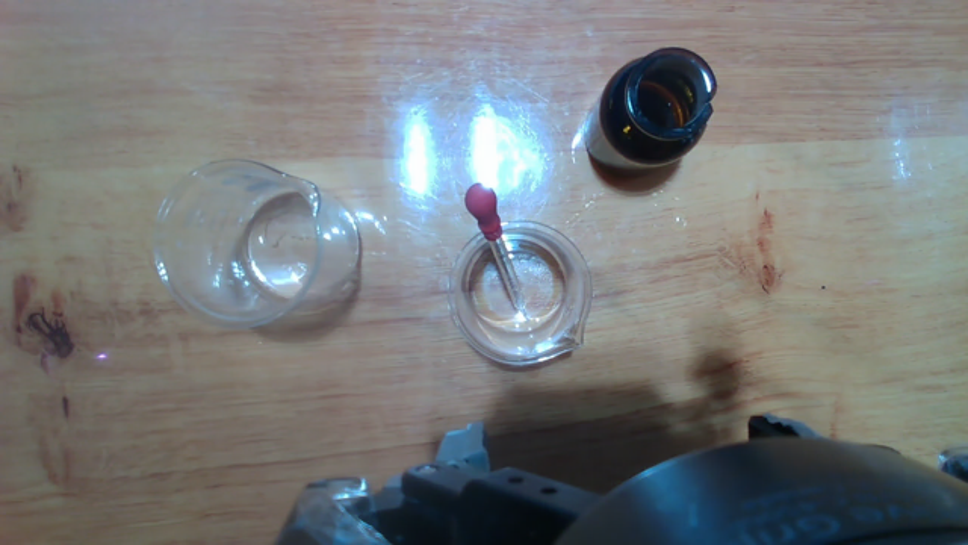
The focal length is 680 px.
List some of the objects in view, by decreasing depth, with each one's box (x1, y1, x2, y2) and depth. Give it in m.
1. small glass dish: [449, 221, 593, 366], 0.422 m
2. small glass dish: [154, 160, 360, 329], 0.422 m
3. brown glass bottle: [585, 48, 717, 170], 0.331 m
4. red dropper: [464, 183, 502, 241], 0.300 m

